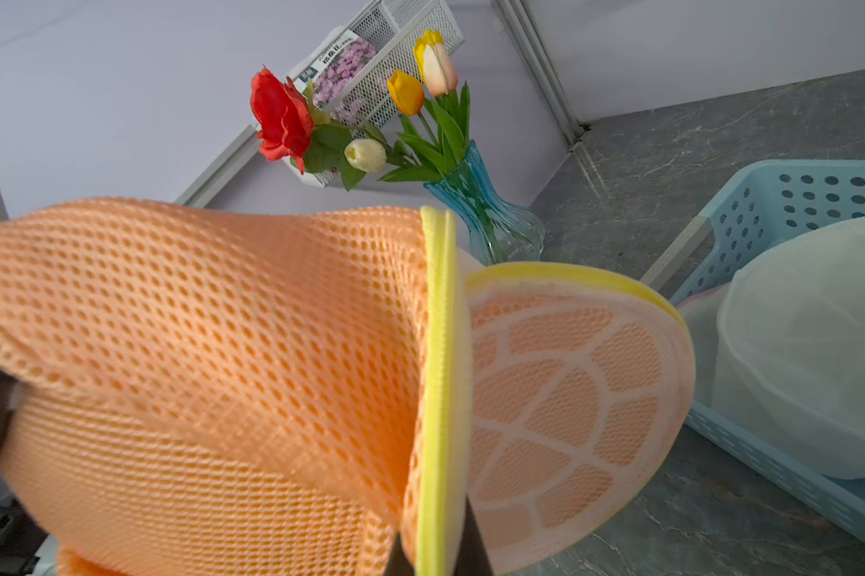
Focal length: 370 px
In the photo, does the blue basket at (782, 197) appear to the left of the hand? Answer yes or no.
no
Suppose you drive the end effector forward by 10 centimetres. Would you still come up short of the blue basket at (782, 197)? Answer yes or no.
yes
